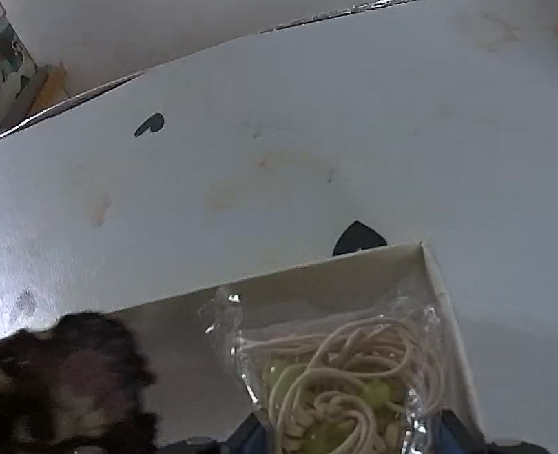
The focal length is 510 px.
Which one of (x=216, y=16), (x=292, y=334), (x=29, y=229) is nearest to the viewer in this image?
(x=292, y=334)

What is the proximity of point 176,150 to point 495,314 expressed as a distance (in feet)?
0.829

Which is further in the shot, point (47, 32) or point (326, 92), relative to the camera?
point (47, 32)

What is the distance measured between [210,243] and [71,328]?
0.132 metres

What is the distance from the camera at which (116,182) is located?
0.372 meters

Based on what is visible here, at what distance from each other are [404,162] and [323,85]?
0.105 meters

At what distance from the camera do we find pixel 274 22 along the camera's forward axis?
1241 millimetres

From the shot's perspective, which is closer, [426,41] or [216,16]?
[426,41]

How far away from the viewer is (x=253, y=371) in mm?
144

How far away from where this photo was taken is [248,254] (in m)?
0.279

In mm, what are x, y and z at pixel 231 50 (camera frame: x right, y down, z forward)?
(-45, -158, 439)

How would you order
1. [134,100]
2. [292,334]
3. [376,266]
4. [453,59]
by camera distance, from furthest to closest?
[134,100]
[453,59]
[376,266]
[292,334]

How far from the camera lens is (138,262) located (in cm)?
30.8

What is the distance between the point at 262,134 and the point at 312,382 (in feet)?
0.765

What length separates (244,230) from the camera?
291mm

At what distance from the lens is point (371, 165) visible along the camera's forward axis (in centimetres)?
28.8

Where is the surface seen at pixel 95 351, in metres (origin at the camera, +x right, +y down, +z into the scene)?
(-0.067, 0.042, 0.172)

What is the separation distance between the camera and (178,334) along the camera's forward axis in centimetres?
18.9

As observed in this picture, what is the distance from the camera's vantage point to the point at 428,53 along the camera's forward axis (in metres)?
0.342

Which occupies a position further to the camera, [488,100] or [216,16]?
[216,16]

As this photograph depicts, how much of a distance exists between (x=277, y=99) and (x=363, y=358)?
0.261 meters

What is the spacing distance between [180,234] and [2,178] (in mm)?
278

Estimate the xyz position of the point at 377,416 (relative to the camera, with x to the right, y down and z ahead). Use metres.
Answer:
(0.025, 0.050, 0.126)
